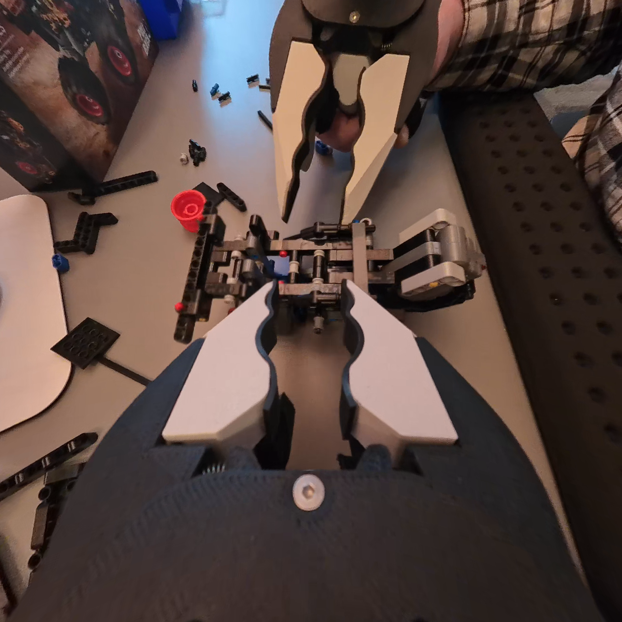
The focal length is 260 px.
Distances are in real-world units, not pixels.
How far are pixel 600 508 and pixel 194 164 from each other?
0.41 m

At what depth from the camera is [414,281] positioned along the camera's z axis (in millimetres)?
140

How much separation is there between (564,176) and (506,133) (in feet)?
0.22

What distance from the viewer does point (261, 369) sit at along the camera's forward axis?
8.0 centimetres

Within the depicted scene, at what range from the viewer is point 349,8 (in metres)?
0.15

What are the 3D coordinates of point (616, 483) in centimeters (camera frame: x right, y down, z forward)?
(16.9, 9.5, 14.4)

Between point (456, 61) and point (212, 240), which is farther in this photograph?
point (456, 61)

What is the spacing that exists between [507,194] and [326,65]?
0.18m

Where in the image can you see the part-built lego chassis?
(303, 262)

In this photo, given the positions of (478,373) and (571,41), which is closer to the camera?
(478,373)

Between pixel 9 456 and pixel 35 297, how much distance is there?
0.12 metres

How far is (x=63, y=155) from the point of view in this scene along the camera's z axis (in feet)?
0.77

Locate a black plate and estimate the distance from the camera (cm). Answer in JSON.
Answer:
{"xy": [85, 341], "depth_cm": 19.8}

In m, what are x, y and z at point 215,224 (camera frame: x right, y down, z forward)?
(-0.062, -0.056, 0.168)

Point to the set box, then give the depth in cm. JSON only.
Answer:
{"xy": [67, 87], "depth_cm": 22.9}

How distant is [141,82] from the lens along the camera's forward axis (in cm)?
32.7

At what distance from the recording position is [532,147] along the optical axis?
0.25 m

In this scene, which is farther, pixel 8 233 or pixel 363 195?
pixel 8 233

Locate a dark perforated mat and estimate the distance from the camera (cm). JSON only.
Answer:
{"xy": [555, 269], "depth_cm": 19.5}

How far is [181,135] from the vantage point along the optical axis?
296mm

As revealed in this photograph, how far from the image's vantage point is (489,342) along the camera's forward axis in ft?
0.65
